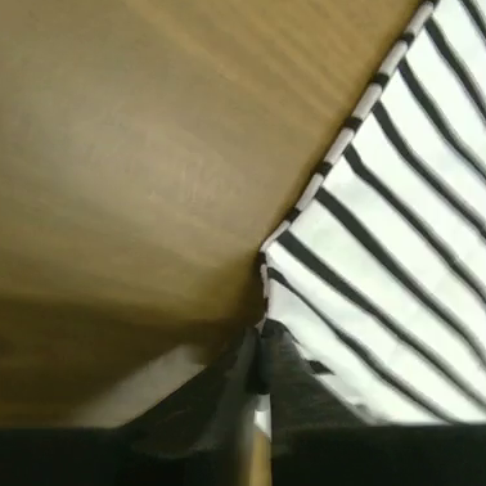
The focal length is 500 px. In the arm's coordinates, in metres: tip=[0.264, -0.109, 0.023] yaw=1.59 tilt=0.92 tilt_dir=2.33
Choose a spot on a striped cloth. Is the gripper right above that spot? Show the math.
Striped cloth: at (435, 270)
Going straight down, the gripper lands at: (259, 338)
Offset right in the picture ≈ 0.115 m
Offset up in the picture ≈ -0.006 m (as if seen from straight overhead; perspective puts the point's pixel above the landing spot)
Picture right, in the arm's axes = (cos(yaw), sin(yaw)) = (cos(1.59), sin(1.59)) = (-0.019, 1.000)
Picture up, in the arm's axes = (-sin(yaw), cos(yaw)) = (-1.000, -0.019)
Move = offset right · picture right + offset up · picture up = 0.115 · (-0.019, 1.000) + (-0.006) · (-1.000, -0.019) = (0.004, 0.115) m
Target = tip + move = (0.264, -0.109) + (0.004, 0.115) = (0.268, 0.006) m
Length of the move = √(0.004² + 0.115²) = 0.115 m
Lined up (within 0.02 m)? 0.115 ≥ 0.02, so no
